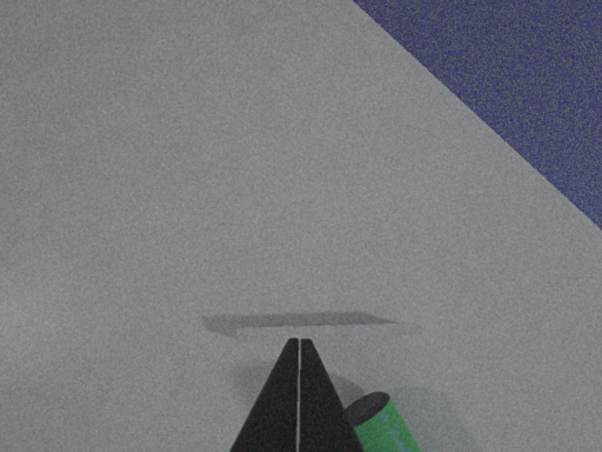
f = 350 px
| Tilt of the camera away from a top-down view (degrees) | 13 |
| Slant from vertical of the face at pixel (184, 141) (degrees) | 90 |
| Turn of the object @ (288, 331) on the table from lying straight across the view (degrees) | 2 |
